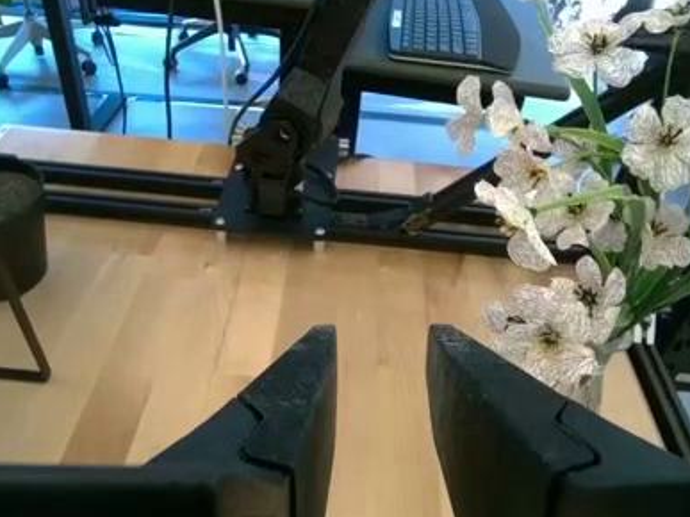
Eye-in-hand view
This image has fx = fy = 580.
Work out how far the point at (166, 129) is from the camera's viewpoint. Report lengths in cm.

229.5 cm

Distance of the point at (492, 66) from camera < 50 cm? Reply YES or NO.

NO

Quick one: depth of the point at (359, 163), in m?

0.773 m

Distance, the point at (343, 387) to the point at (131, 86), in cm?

250.9 cm

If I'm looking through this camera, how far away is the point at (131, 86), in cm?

261.8 cm

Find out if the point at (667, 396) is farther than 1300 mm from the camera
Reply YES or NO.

NO

